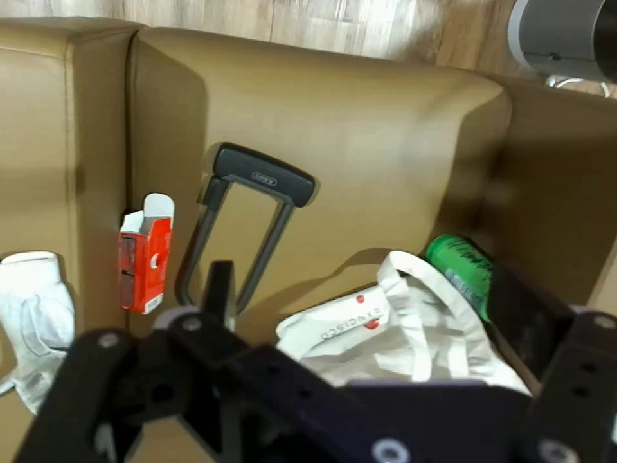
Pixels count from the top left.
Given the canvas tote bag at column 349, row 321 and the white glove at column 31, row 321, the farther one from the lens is the canvas tote bag.
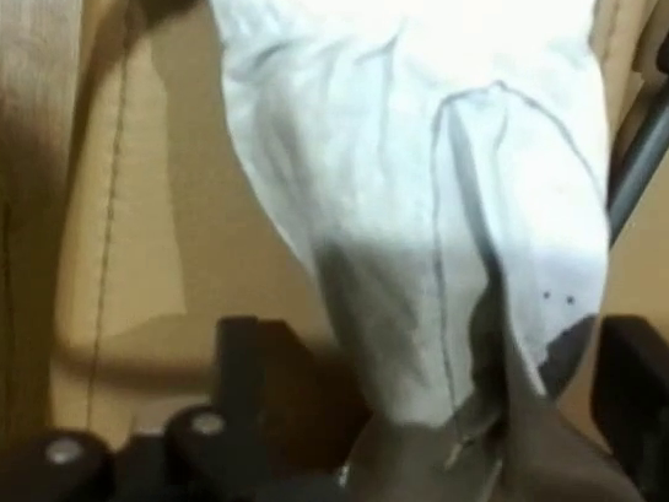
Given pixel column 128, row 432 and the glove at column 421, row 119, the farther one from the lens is pixel column 128, row 432.
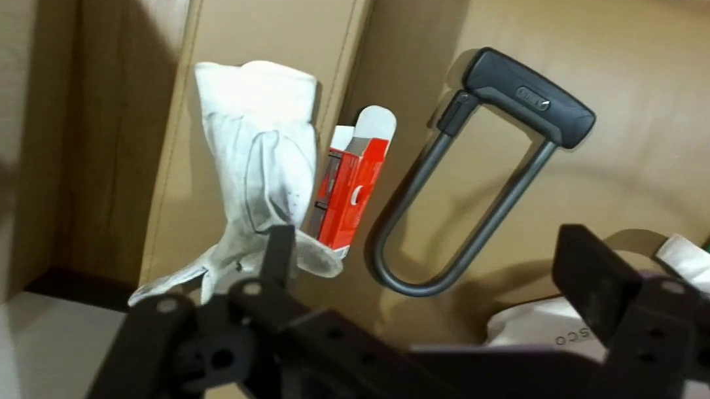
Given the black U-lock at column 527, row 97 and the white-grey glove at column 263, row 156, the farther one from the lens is the black U-lock.
